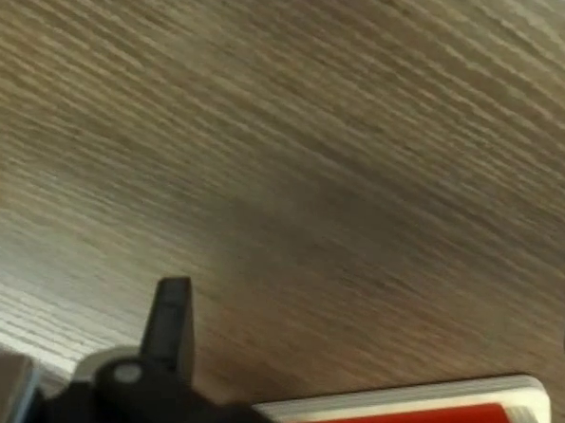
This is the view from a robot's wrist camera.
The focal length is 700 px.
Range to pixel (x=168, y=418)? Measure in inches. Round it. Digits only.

4

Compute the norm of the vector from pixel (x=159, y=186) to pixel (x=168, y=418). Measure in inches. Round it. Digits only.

6

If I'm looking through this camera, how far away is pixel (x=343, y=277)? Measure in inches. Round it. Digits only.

10

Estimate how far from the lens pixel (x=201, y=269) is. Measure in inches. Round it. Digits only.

10

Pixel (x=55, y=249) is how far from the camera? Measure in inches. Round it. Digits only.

10

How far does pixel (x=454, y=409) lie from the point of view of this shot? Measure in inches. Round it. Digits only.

10

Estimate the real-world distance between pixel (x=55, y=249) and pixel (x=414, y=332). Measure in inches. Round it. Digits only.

5

